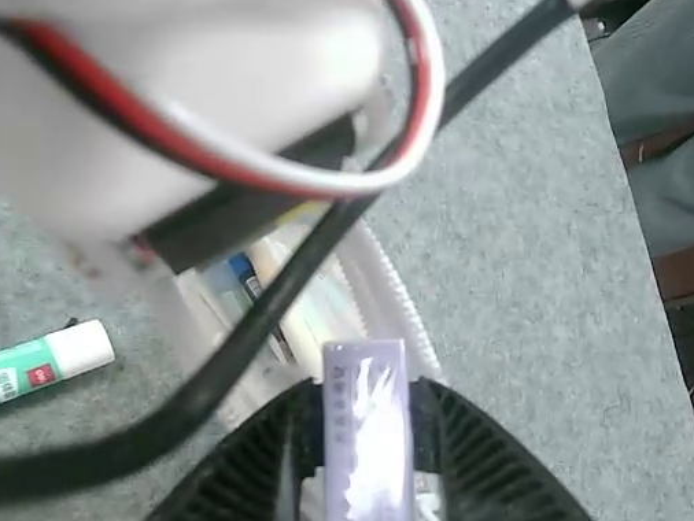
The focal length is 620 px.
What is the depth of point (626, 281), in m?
0.447
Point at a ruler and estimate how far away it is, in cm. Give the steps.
Location: (369, 516)
Edge pixels: (325, 496), (414, 495)
Size in the image = √((414 - 325)² + (496 - 495)²) = 89 px
Actual size ≈ 1.8 cm
Distance = focal length · actual size / size in the image = 620 · 1.8 / 89 = 12.5 cm
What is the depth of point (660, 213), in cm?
87.0
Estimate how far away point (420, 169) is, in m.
0.368
